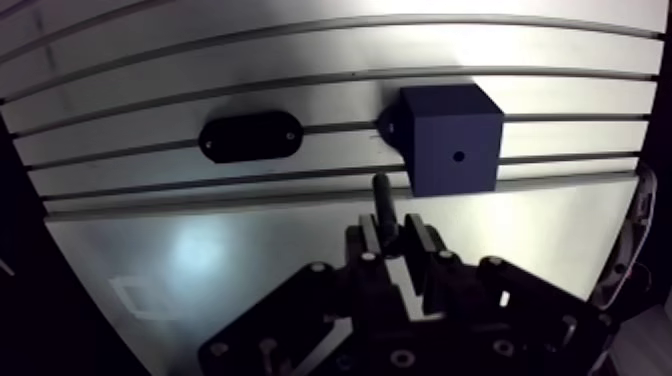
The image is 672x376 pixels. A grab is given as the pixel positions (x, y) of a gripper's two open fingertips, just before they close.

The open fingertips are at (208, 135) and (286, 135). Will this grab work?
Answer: No

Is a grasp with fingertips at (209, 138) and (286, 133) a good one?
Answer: No

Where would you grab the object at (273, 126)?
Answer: [[246, 98], [246, 169]]

